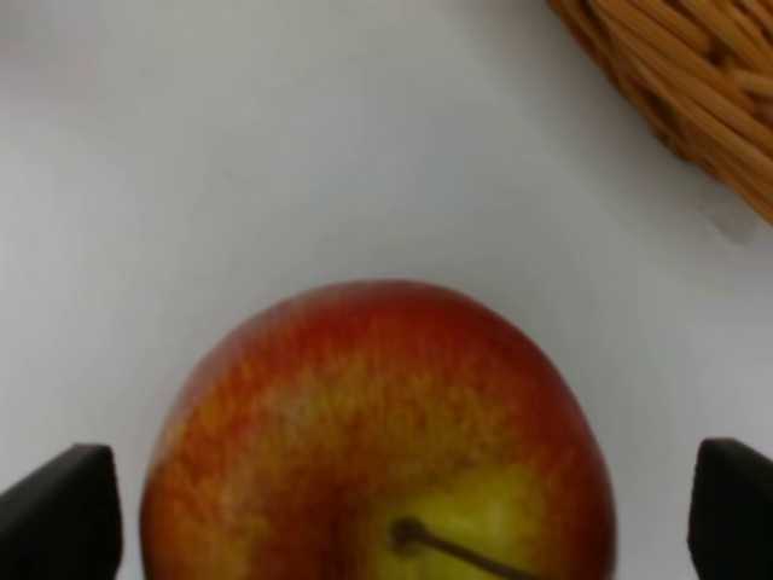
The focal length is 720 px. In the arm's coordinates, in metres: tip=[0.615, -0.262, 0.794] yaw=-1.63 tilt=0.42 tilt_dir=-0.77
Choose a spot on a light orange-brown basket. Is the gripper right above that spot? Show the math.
Light orange-brown basket: pixel (691, 61)
Going straight down, the gripper lands at: (414, 482)
Gap right in the image ≈ 0.041 m
Gap up in the image ≈ 0.067 m
Image right, in the arm's axes = (cos(yaw), sin(yaw)) = (cos(-1.63), sin(-1.63)) = (-0.059, -0.998)
Image up, in the arm's axes = (-sin(yaw), cos(yaw)) = (0.998, -0.059)
Move = gap right × image right + gap up × image up = 0.041 × (-0.059, -0.998) + 0.067 × (0.998, -0.059) = (0.064, -0.045) m
Goal = tip + move = (0.615, -0.262) + (0.064, -0.045) = (0.679, -0.307) m
Length of the move = √(0.064² + (-0.045)²) = 0.078 m
Lined up (within 0.02 m)? 0.078 ≥ 0.02, so no
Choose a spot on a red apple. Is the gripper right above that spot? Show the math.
Red apple: pixel (366, 405)
Going straight down, the gripper lands at: (414, 482)
Gap right in the image ≈ -0.011 m
Gap up in the image ≈ 0.016 m
Image right, in the arm's axes = (cos(yaw), sin(yaw)) = (cos(-1.63), sin(-1.63)) = (-0.059, -0.998)
Image up, in the arm's axes = (-sin(yaw), cos(yaw)) = (0.998, -0.059)
Move = gap right × image right + gap up × image up = -0.011 × (-0.059, -0.998) + 0.016 × (0.998, -0.059) = (0.017, 0.010) m
Goal = tip + move = (0.615, -0.262) + (0.017, 0.010) = (0.632, -0.252) m
Length of the move = √(0.017² + 0.010²) = 0.01972 m
Lined up (within 0.02 m)? 0.01972 < 0.02, so yes
